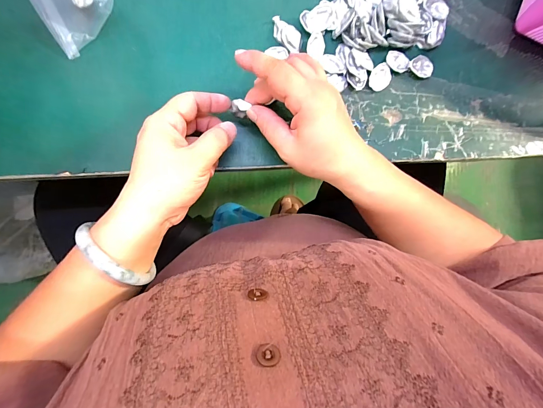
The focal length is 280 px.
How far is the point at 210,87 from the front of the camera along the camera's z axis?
29.0cm

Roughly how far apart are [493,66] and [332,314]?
0.34 m

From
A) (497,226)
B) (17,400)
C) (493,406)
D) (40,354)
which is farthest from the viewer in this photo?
(497,226)

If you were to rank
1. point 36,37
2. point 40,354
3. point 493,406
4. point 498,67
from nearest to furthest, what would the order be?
point 493,406, point 40,354, point 36,37, point 498,67

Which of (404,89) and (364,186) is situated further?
(404,89)

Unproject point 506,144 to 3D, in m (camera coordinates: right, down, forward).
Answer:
(0.260, -0.066, 0.314)

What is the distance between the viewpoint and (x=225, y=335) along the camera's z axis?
0.516 ft

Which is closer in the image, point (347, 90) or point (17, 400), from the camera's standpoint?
point (17, 400)

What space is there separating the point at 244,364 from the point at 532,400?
5.27 inches

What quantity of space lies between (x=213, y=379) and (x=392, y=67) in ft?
1.05

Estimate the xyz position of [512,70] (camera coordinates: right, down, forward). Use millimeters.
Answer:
(269, -149, 317)

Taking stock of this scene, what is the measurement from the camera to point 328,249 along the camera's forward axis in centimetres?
22.3

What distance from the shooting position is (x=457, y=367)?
0.14 meters

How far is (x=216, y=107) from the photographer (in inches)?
10.04

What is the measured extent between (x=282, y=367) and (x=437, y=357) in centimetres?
7.9

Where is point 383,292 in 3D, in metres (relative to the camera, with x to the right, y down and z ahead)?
(0.069, 0.054, 0.174)

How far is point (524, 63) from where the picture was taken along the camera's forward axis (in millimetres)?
319

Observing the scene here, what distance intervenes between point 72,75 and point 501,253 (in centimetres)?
42.0

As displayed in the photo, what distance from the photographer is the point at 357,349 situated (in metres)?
0.15

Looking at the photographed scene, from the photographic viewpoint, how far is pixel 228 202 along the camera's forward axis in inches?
38.99

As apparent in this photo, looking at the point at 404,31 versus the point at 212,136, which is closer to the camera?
the point at 212,136

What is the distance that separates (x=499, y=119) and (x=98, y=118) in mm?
423

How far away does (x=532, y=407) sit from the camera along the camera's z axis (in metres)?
0.13
